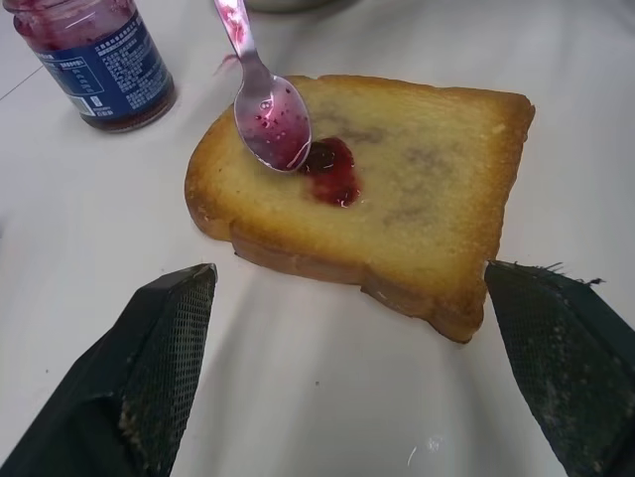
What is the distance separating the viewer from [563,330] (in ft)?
0.226

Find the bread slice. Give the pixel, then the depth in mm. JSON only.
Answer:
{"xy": [436, 214], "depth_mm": 136}

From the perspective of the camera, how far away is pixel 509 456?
0.109 metres

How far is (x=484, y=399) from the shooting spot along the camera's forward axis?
11.9cm

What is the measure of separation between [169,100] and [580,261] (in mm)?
221

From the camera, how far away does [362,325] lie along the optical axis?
0.454 ft

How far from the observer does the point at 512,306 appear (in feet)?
0.282

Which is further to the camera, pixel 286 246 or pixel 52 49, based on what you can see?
pixel 52 49

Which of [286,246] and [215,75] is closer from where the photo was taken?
[286,246]

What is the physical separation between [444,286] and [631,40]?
0.640 feet

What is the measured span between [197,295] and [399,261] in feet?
0.219

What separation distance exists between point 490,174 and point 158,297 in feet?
0.403

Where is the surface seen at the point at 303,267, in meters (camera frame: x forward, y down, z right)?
(0.143, 0.010, -0.005)

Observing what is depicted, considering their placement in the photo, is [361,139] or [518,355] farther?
[361,139]

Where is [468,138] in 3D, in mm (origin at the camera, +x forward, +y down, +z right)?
(154, -41, 60)

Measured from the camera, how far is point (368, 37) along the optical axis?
0.802 feet

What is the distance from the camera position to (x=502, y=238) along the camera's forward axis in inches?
5.91

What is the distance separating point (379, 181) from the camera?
14.8cm
